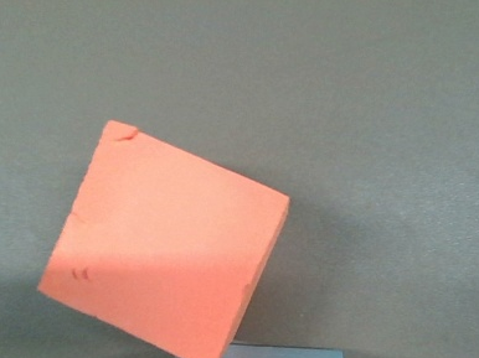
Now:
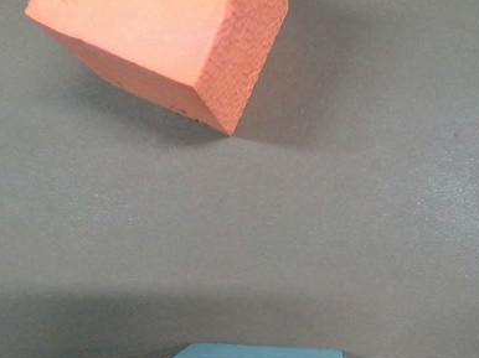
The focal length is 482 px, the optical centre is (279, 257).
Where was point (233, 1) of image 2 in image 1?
[250, 285]
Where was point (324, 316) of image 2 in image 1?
out of view
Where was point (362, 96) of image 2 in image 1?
[360, 303]
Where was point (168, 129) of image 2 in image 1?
hidden
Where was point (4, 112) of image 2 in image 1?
out of view
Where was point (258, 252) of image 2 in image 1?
out of view
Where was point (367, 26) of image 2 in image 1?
[364, 235]
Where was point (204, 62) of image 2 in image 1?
[222, 346]
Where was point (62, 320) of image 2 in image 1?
out of view
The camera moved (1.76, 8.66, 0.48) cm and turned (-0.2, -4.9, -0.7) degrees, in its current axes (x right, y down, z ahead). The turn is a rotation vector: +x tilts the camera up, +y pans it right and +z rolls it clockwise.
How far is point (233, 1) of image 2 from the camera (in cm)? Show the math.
Same point in image 1: (250, 285)
Lens distortion: small
Without the rotation = (250, 285) rotated by (0.2, 4.9, 0.7) degrees = (291, 283)
Parallax in y = 283 - 1 = 282 px
Pixels from centre = 283 - 257 = 26 px
Depth = (focal length * move down - pixels from centre * move ahead) / parallax = (482 * 8.66 - 26 * 0.48) / 282 = (4174.12 - 12.48) / 282 = 4161.64 / 282 = 14.8 cm
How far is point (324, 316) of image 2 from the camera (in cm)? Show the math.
Same point in image 1: out of view, so can't triangulate
Depth by eye ≈ 19.8 cm
